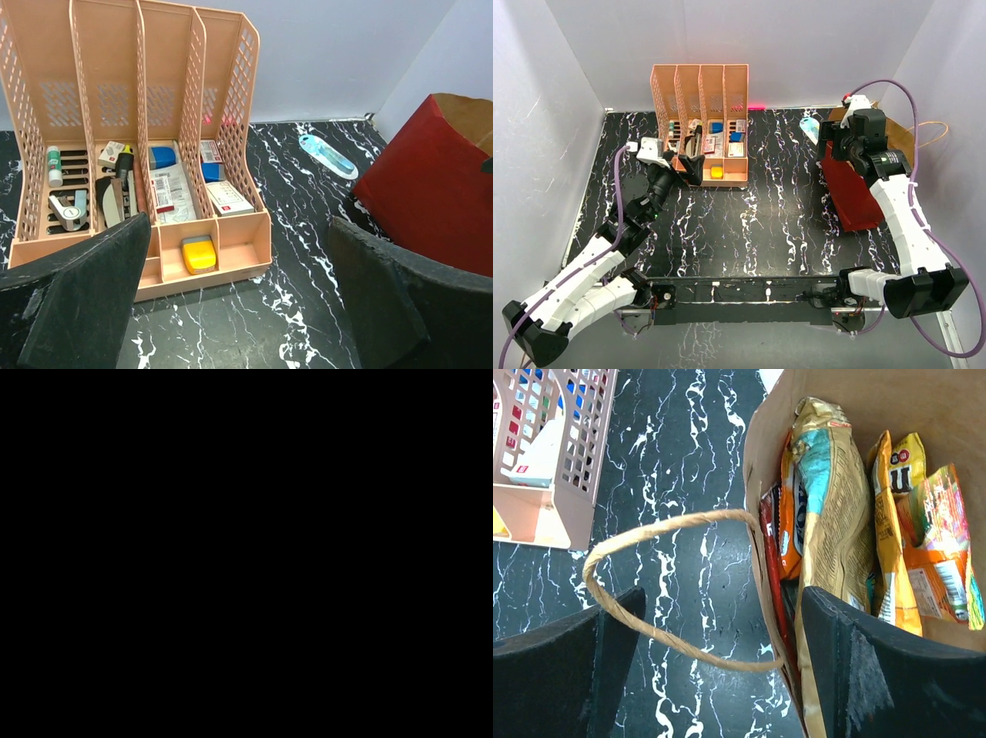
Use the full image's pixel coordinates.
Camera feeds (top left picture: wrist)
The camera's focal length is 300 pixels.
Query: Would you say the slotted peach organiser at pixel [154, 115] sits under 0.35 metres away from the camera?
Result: Nope
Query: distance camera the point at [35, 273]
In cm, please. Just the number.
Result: 7.7
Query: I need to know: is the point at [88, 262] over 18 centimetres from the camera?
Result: Nope
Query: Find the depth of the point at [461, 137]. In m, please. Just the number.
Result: 0.406
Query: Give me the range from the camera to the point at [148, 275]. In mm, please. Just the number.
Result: 410
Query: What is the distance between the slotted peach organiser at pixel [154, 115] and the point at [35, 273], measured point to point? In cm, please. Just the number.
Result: 52.3
